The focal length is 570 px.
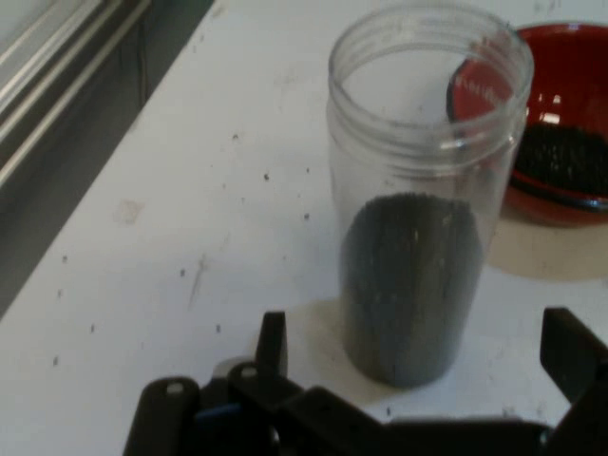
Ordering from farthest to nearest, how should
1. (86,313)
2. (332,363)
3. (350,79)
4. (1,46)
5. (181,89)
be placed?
(1,46) > (181,89) > (86,313) > (332,363) > (350,79)

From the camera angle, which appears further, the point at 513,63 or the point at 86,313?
the point at 86,313

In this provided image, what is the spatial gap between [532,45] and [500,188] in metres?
0.232

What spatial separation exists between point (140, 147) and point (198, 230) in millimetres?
98

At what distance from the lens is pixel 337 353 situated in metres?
0.318

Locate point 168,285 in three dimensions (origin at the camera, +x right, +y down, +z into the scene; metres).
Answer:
(-0.084, 0.036, 0.358)

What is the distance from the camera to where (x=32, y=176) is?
0.642 metres

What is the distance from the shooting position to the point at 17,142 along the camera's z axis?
51.4cm

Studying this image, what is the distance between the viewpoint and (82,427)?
1.010 ft

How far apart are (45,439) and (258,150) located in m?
0.229

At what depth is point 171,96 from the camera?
0.468 metres

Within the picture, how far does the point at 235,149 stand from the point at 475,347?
0.219 metres

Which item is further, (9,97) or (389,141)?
(9,97)

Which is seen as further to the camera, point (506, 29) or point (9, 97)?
point (9, 97)

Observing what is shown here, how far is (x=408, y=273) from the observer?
0.218 m

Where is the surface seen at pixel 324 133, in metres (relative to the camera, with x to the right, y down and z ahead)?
(0.015, -0.070, 0.425)

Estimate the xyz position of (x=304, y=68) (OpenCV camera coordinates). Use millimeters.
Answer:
(0, -131, 472)

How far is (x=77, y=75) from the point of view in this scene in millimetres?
575

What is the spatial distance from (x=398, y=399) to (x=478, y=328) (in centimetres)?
6.1

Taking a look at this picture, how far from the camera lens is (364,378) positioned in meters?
0.308

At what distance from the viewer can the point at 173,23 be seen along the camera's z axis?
852 mm

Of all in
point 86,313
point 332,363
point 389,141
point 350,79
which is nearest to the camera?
point 389,141

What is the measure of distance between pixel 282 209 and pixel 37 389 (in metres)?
0.180
